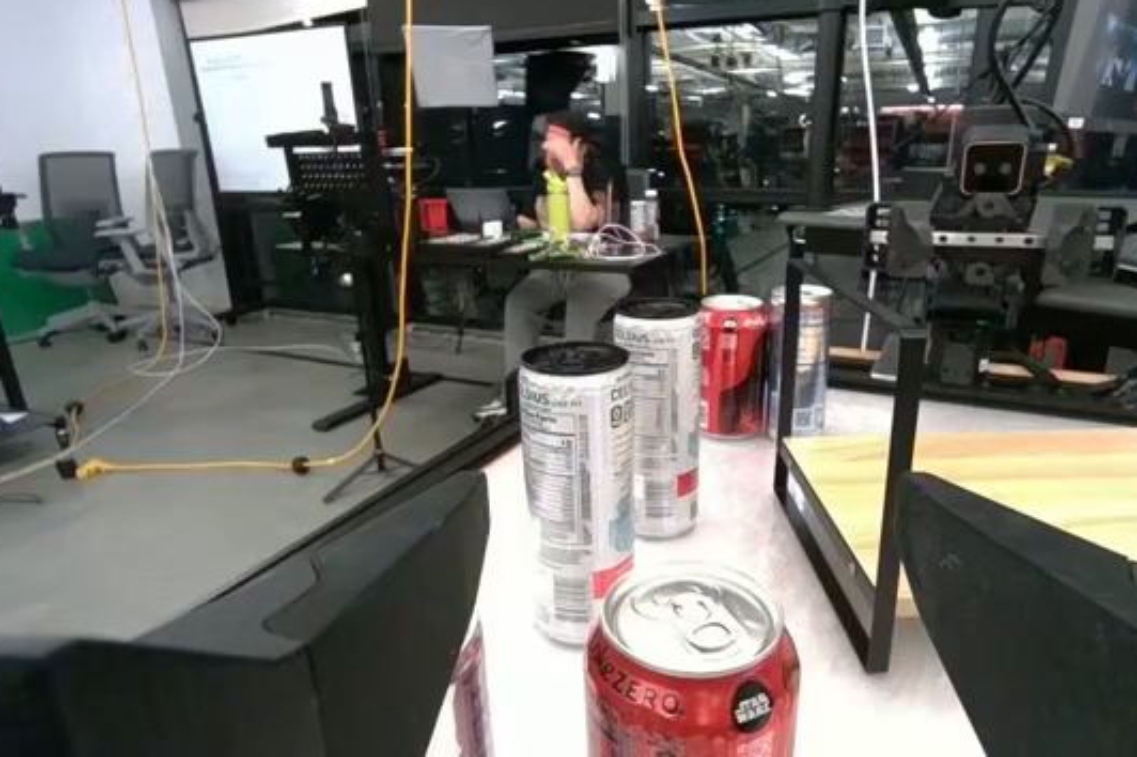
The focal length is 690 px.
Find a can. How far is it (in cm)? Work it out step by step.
Pixel: (693, 661)
Opposite edges: (586, 659), (798, 659)
Apparent size = 798 − 586 = 212 px
Actual size ≈ 6.8 cm
Depth = focal length × actual size ÷ apparent size = 690 × 6.8 ÷ 212 = 22.1 cm
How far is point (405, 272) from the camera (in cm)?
239.6
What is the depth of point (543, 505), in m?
0.354
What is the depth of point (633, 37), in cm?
347.1
